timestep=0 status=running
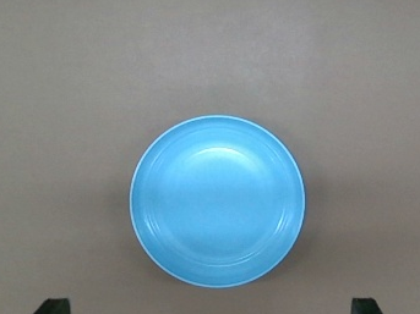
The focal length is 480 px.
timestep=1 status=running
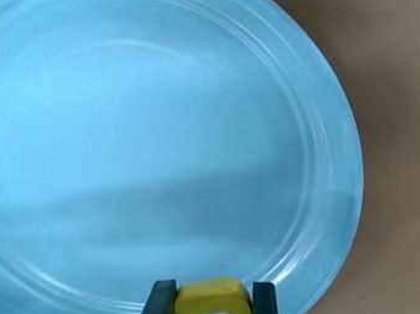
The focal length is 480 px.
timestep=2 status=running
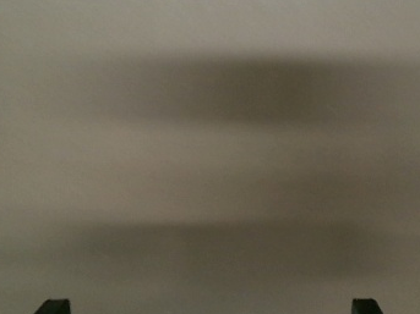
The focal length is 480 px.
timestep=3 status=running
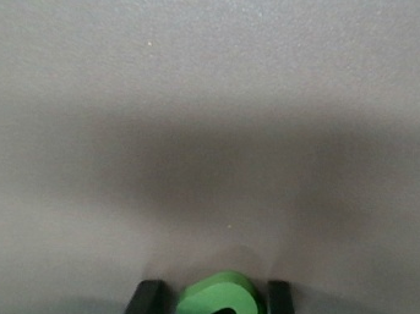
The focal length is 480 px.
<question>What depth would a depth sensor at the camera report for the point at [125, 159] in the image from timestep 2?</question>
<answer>Approximately 23.1 centimeters.</answer>
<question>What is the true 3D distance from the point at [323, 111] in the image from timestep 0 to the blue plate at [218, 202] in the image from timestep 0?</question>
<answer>Estimated: 16.3 centimeters.</answer>
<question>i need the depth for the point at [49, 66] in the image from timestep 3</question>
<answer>Its depth is about 14.3 centimeters.</answer>
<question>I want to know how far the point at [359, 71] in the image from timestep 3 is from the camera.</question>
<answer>Roughly 13.7 centimeters from the viewpoint.</answer>
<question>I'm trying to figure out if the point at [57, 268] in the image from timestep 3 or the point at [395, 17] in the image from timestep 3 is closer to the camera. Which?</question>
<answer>The point at [395, 17] in the image from timestep 3 is nearer the lens.</answer>
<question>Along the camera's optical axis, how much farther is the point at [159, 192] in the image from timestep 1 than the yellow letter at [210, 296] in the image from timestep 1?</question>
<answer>Depth difference is 6.8 centimeters.</answer>
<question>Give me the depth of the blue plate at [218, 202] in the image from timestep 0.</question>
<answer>It's about 56.2 centimeters away.</answer>
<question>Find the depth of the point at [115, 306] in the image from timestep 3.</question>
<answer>Somewhere near 16.1 centimeters.</answer>
